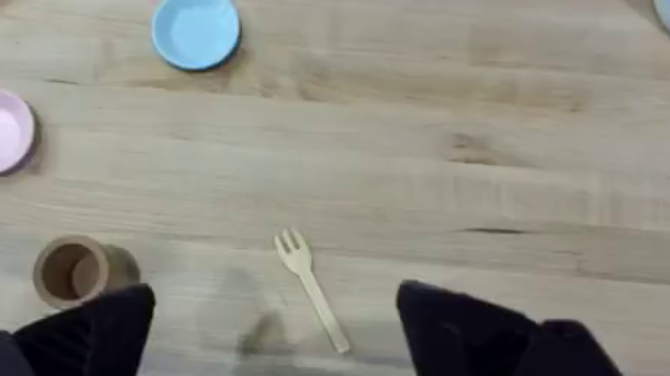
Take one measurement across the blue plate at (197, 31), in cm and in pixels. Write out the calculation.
True size ≈ 7.9 cm
Edge pixels: (152, 35), (241, 35)
Size in the image = 241 - 152 = 89 px
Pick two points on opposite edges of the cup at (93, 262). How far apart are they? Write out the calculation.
True size ≈ 7.9 cm
Edge pixels: (34, 282), (127, 252)
Size in the image = √((127 - 34)² + (282 - 252)²) = 98 px
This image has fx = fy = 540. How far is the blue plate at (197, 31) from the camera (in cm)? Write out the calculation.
Distance = focal length · true size / size in the image = 540 · 7.9 / 89 = 47.9 cm
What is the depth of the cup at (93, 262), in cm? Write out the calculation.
Distance = focal length · true size / size in the image = 540 · 7.9 / 98 = 43.5 cm
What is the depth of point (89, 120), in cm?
48.2
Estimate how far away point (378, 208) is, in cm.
46.2
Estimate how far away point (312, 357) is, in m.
0.445
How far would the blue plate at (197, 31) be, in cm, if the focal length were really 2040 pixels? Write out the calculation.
Distance = focal length · true size / size in the image = 2040 · 7.9 / 89 = 181.1 cm
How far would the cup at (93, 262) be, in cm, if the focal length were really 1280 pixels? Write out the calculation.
Distance = focal length · true size / size in the image = 1280 · 7.9 / 98 = 103.2 cm
